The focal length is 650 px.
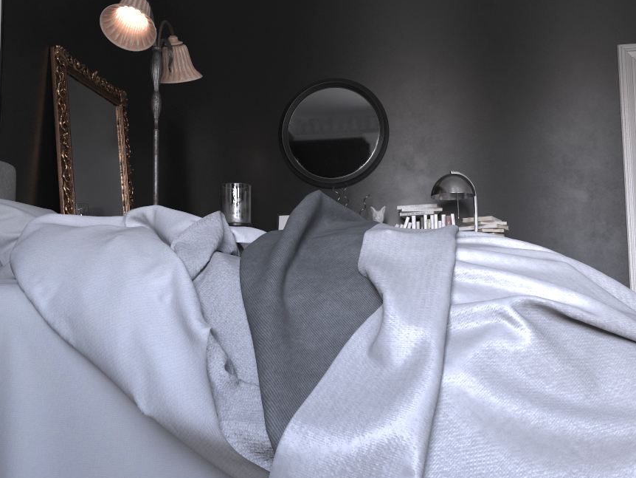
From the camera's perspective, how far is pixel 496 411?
111cm

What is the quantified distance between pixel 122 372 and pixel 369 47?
4615 millimetres

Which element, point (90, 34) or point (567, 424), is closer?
point (567, 424)

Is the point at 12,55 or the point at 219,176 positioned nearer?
the point at 12,55

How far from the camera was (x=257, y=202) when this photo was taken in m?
5.51

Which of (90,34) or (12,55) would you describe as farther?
(90,34)

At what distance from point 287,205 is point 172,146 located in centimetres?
114

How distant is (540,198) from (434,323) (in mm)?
4271

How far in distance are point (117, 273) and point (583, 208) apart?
4382mm

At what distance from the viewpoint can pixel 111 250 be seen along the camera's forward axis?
63.5 inches

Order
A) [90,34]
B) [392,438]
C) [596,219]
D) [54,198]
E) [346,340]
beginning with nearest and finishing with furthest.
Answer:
[392,438] → [346,340] → [54,198] → [90,34] → [596,219]

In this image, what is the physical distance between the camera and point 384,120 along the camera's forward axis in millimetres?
5356

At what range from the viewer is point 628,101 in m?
5.08

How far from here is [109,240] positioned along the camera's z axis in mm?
1679

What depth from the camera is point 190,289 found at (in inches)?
55.8

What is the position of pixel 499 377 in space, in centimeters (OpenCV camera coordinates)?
(32, 24, 115)

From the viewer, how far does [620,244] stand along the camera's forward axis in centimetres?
501

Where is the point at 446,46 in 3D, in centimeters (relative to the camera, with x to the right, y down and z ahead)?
(106, -158, 538)

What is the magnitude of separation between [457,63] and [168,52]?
2332 millimetres

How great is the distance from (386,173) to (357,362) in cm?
424

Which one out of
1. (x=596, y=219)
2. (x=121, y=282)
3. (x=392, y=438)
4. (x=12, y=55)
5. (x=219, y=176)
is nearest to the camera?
(x=392, y=438)

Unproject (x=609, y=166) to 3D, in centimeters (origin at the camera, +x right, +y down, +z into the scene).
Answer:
(228, -56, 508)

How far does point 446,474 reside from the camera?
108 cm
